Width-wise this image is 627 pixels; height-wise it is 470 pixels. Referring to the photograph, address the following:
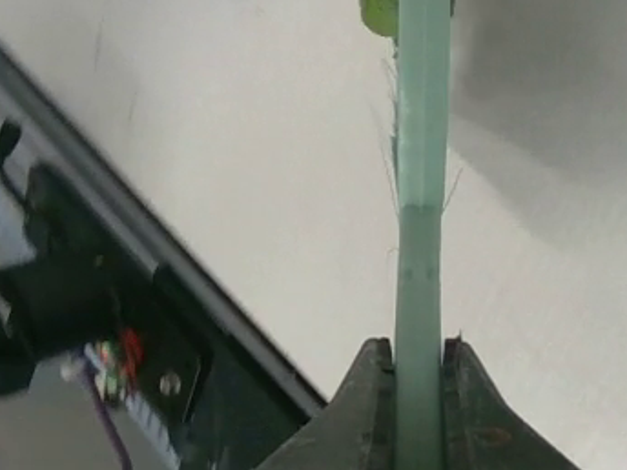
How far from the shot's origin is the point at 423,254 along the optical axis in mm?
126

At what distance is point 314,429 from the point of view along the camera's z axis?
0.097 m

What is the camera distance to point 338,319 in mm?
371

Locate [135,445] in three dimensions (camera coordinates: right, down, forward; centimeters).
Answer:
(-12.1, 14.5, 55.8)

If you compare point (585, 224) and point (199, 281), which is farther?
point (199, 281)

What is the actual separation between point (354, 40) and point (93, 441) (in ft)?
1.350

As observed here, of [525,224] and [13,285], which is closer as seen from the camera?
[525,224]

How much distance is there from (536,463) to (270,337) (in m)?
0.333

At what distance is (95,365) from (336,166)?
30.4cm

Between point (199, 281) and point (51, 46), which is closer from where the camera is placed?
point (199, 281)

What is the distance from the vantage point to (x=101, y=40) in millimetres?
464

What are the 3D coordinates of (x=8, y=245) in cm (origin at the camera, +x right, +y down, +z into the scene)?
(-22.2, 0.7, 61.2)

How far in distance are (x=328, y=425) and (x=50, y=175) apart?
479 mm

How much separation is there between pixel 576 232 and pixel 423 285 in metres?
0.163

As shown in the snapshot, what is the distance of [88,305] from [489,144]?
0.297 metres

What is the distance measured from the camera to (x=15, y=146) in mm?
574

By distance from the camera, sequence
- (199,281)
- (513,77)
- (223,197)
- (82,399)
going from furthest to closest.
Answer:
1. (82,399)
2. (199,281)
3. (223,197)
4. (513,77)

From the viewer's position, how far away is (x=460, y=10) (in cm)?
28.4

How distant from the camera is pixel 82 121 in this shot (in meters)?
0.500

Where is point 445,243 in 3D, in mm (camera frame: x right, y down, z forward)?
(53, 3, 313)

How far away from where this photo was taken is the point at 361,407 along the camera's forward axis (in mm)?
103

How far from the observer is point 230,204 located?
412mm

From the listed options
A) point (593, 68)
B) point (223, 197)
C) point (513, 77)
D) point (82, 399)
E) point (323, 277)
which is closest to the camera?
point (593, 68)
